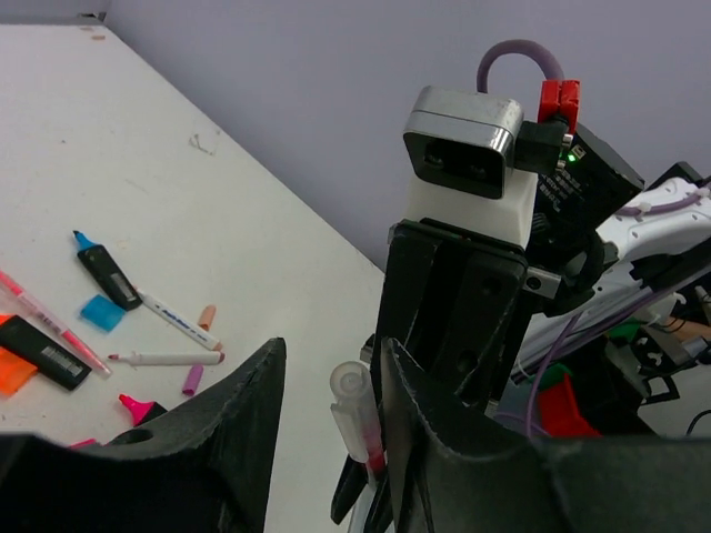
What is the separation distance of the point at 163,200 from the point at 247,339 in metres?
0.216

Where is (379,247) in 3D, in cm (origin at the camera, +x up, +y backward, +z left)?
(4.5, -85.9, -3.3)

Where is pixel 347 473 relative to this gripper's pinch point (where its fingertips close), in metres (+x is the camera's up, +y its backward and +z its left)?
(-0.057, -0.025, -0.002)

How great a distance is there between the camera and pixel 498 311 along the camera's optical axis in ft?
0.578

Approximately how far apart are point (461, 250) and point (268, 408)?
11.2cm

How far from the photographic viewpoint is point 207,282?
52.2 cm

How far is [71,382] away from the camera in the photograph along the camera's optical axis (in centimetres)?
34.7

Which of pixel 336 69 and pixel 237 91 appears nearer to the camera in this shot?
pixel 336 69

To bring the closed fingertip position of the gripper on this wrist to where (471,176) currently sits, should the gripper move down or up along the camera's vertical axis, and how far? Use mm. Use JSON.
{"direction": "up", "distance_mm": 62}

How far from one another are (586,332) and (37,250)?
2.653ft

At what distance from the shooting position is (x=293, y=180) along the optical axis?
32.80 inches

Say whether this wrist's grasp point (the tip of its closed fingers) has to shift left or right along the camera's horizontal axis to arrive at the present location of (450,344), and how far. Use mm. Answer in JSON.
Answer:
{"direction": "right", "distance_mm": 45}

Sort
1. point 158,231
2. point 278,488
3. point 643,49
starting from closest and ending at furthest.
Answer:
point 278,488 → point 158,231 → point 643,49

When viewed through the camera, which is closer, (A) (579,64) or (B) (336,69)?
(A) (579,64)

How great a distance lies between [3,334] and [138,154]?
321 millimetres

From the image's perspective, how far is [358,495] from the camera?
0.171 meters

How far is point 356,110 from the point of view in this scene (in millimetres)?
750

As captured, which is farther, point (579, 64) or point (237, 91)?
point (237, 91)

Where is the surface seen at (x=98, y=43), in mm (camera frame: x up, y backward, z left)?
(354, -670, 414)

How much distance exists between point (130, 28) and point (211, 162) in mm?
330

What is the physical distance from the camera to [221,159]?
2.306 ft

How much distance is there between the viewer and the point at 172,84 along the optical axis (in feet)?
2.605

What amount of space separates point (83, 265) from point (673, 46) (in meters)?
0.803

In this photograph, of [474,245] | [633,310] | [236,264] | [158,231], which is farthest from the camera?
[633,310]

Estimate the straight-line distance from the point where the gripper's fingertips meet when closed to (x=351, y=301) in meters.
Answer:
0.550

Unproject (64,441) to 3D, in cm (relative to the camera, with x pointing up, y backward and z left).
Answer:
(-13.2, -32.9, 22.8)

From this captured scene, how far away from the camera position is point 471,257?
181mm
